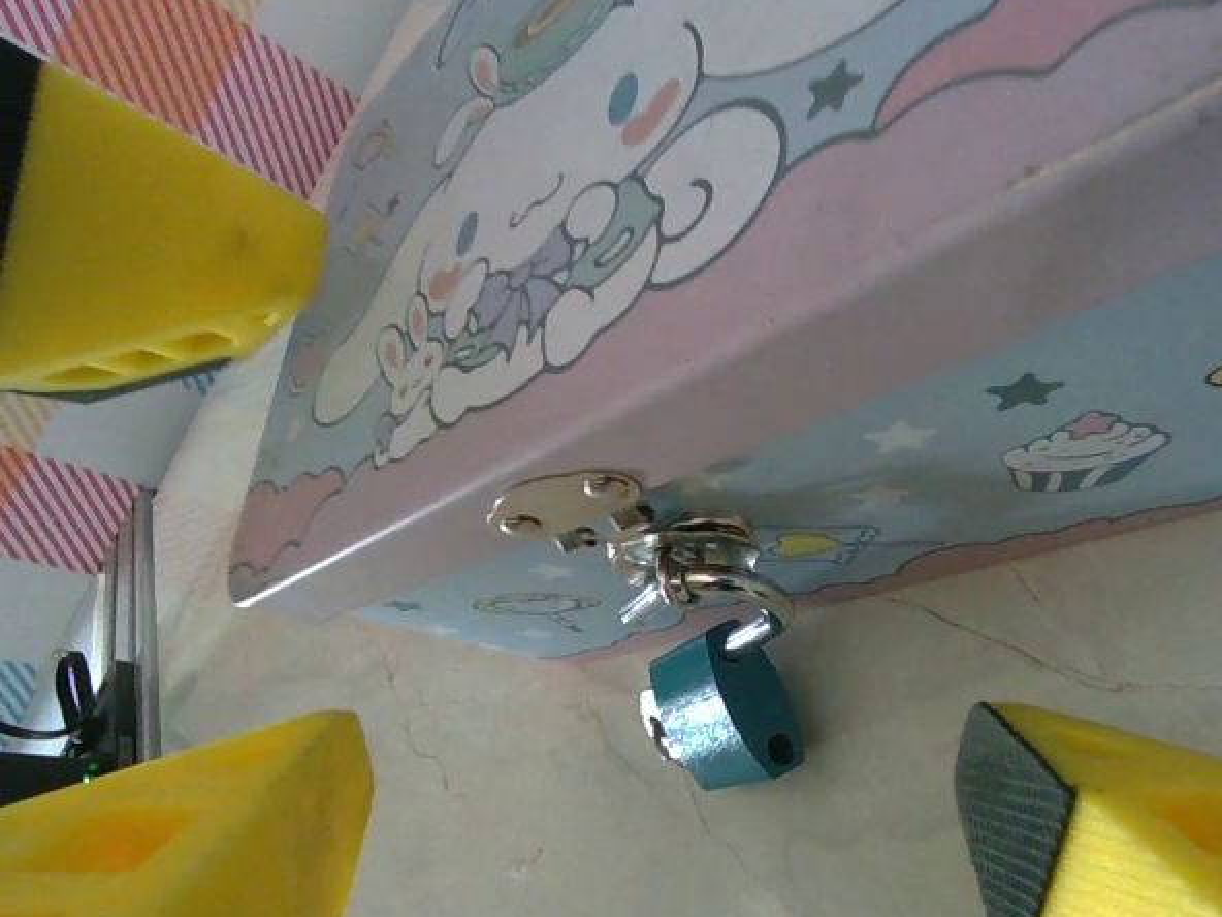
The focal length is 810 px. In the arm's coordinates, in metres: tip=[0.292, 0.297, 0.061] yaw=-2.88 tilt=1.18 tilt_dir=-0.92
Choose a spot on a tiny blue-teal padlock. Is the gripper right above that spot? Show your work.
Tiny blue-teal padlock: at (717, 711)
Spot straight below the gripper: (883, 798)
Offset right in the image ≈ -0.015 m
Offset up in the image ≈ 0.012 m
Image right, in the arm's axes = (cos(yaw), sin(yaw)) = (cos(-2.88), sin(-2.88)) = (-0.966, -0.259)
Image up, in the arm's axes = (-sin(yaw), cos(yaw)) = (0.259, -0.966)
Move = offset right × image right + offset up × image up = -0.015 × (-0.966, -0.259) + 0.012 × (0.259, -0.966) = (0.018, -0.008) m
Target = tip + move = (0.292, 0.297) + (0.018, -0.008) = (0.310, 0.289) m
Distance to move = √(0.018² + (-0.008)²) = 0.01970 m
Lined up (within 0.02 m)? 0.01970 < 0.02, so yes
